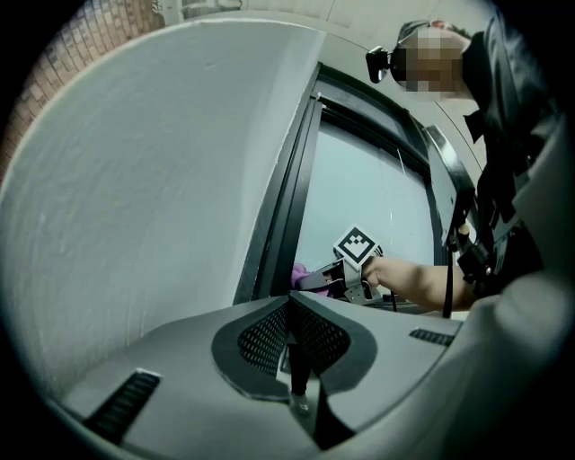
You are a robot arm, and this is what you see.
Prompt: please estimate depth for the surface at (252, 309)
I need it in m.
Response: 0.080 meters

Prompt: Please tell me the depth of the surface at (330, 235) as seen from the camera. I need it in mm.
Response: 400 millimeters

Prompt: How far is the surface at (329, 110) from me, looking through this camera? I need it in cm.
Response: 48.1 centimeters

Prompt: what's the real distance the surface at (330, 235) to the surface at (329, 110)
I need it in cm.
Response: 56.2 centimeters

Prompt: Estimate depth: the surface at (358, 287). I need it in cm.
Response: 23.0 centimeters

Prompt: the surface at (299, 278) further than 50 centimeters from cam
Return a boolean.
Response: false

